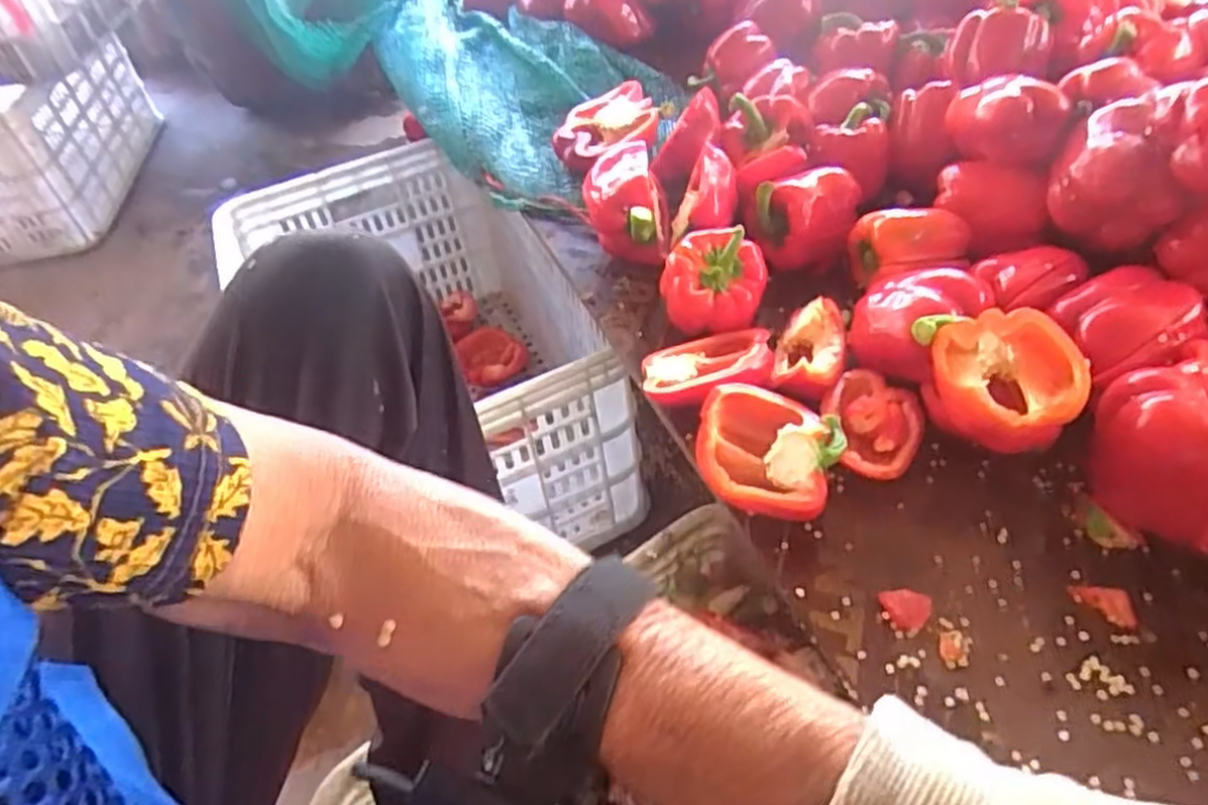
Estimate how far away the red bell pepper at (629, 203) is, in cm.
68.3
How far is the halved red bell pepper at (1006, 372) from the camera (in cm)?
49.4
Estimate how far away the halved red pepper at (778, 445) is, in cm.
51.0
